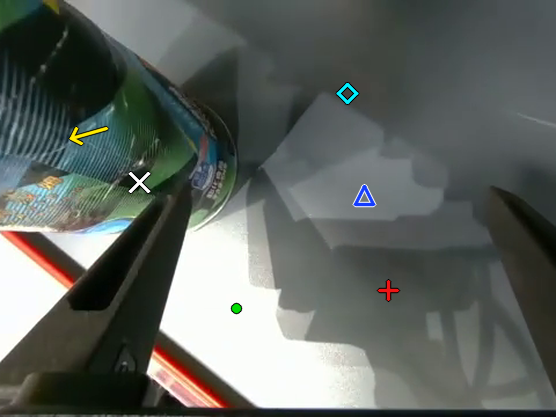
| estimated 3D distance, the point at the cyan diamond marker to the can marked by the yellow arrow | 13.8 cm |
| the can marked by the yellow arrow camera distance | 9.6 cm |
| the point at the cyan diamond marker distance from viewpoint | 19.6 cm |
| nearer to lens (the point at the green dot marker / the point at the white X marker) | the point at the white X marker |
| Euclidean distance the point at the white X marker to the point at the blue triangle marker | 10.7 cm |
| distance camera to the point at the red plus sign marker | 18.2 cm |
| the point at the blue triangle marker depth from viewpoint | 18.9 cm |
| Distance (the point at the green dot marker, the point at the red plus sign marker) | 7.4 cm |
